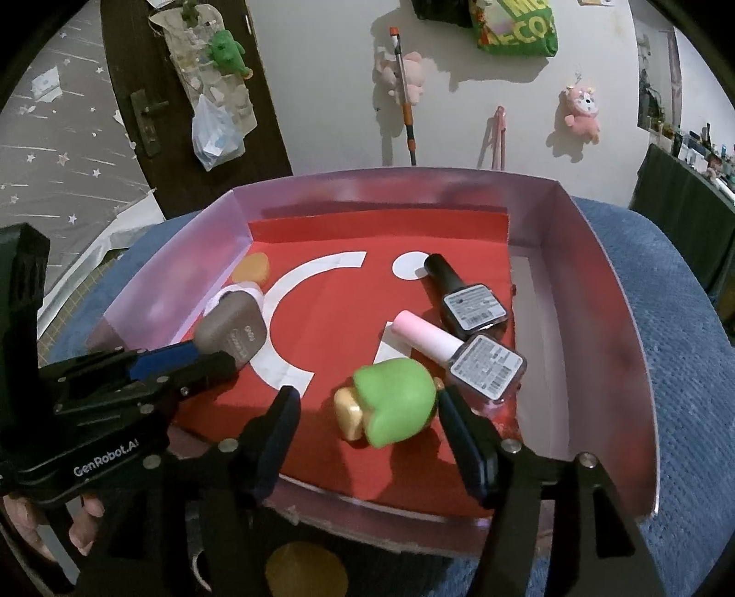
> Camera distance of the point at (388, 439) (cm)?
10.9 centimetres.
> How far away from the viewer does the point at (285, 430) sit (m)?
0.094 metres.
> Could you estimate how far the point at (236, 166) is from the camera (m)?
0.974 metres.
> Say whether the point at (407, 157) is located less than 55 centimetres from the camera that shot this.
Nope.
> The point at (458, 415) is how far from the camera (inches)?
3.6 inches.
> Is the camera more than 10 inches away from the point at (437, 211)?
Nope.
